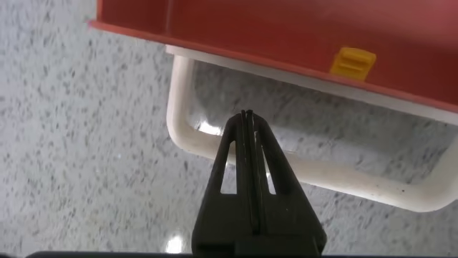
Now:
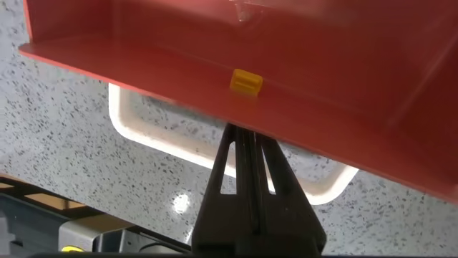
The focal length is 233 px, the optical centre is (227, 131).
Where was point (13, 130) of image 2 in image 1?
[29, 210]
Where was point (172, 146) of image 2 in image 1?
hidden
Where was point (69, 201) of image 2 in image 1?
out of view
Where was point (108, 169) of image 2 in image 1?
[136, 244]
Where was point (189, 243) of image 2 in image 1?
out of view
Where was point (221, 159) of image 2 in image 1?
on the gripper
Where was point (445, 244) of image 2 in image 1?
out of view
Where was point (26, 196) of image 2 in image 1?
out of view
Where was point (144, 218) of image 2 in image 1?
out of view
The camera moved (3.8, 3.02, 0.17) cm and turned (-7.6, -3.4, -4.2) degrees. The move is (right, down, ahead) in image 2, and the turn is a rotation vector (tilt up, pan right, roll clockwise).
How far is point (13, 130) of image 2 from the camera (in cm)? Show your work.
Match in image 1: (29, 210)
Lens distortion: small
Without the rotation = (29, 210) rotated by (7.6, 3.4, 4.2) degrees = (53, 161)
Shift in x = 53 − 13 = 40 px
Pixels from centre = 53 − 227 = -174 px
Depth = (focal length × move right − pixels from centre × move ahead) ÷ shift = (233 × 3.8 − (-174) × 0.17) ÷ 40 = (885.4 − (-29.58)) ÷ 40 = 914.98 ÷ 40 = 22.9 cm
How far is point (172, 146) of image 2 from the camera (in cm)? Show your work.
Match in image 1: hidden, so can't triangulate
Estimated depth ≈ 15.2 cm
